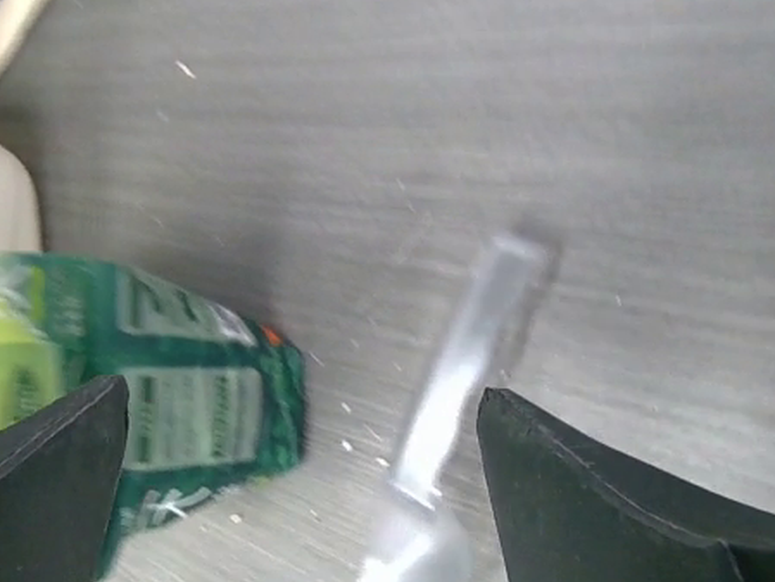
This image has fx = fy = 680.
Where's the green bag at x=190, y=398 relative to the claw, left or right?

Left.

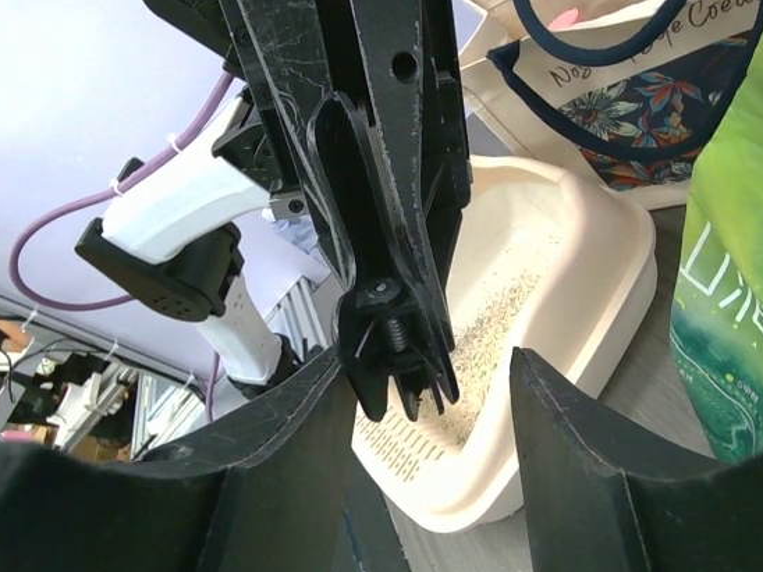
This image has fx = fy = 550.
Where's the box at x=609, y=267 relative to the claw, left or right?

Right.

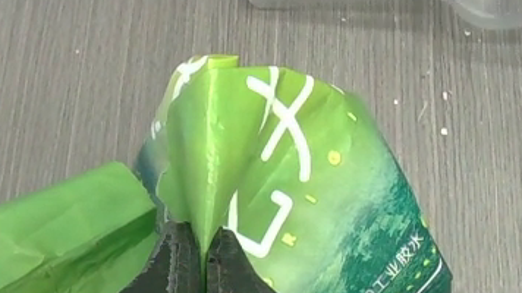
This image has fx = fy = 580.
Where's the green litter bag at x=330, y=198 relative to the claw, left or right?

Right.

